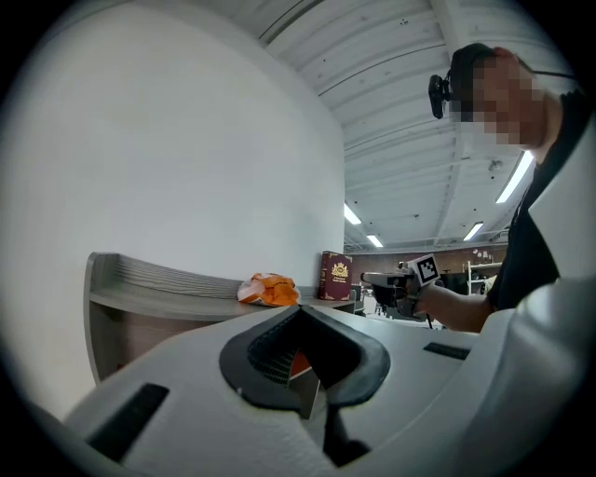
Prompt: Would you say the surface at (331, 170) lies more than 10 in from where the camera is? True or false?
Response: True

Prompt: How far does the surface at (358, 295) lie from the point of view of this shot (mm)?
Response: 2498 mm

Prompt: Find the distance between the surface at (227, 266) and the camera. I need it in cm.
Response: 35.9 cm

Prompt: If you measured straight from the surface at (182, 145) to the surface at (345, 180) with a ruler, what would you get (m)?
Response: 2.244 m

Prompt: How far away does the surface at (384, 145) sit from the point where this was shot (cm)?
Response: 139.0 cm

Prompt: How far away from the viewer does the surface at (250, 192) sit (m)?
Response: 0.438 m

